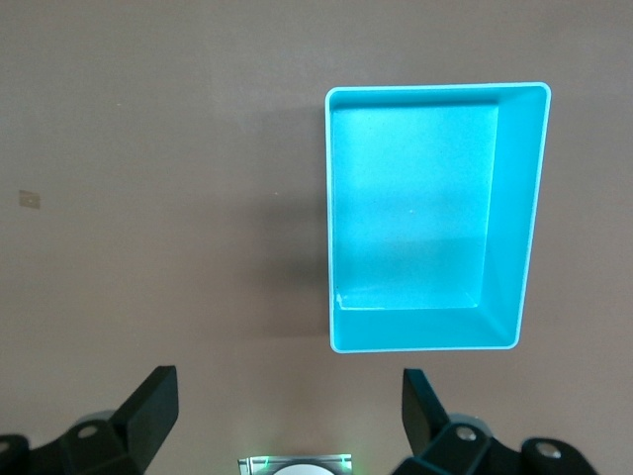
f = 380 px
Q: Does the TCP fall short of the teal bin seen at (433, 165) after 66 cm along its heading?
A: No
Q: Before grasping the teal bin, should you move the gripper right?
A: Yes
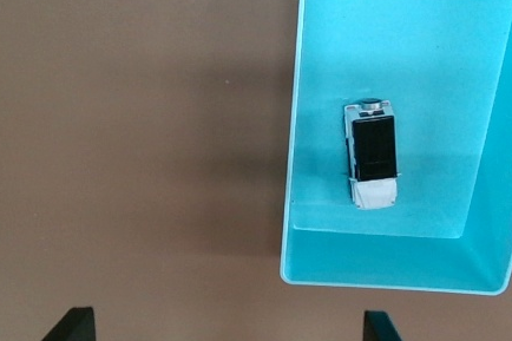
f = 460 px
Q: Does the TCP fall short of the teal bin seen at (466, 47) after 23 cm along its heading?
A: Yes
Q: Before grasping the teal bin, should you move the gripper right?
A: Yes
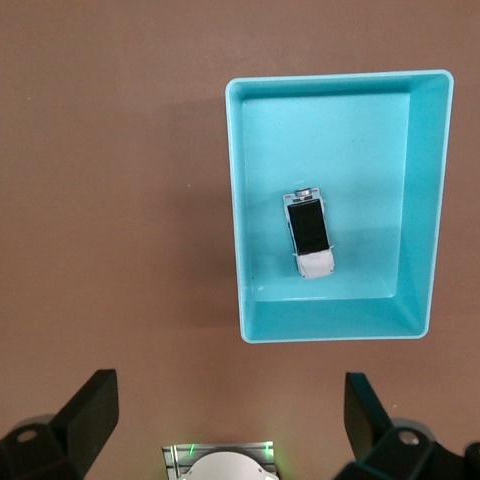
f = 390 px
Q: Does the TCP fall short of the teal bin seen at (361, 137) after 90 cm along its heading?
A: No
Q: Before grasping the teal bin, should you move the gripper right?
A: Yes
